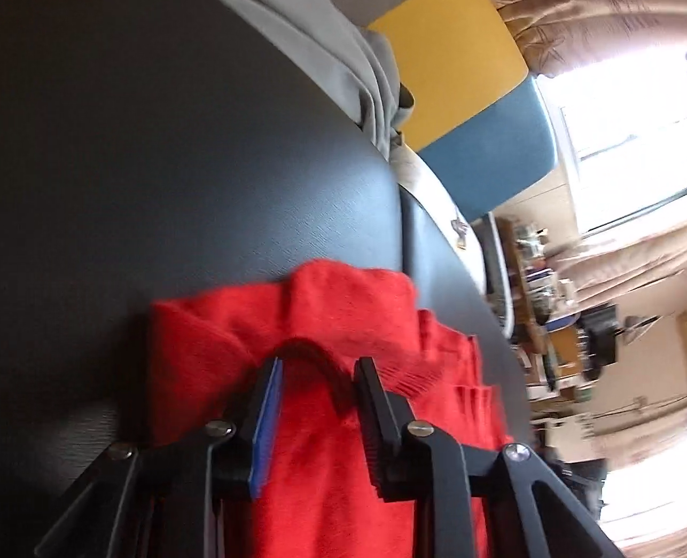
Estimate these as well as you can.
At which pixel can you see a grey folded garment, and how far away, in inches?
(304,17), 17.2 inches

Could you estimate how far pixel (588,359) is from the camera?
80.5 inches

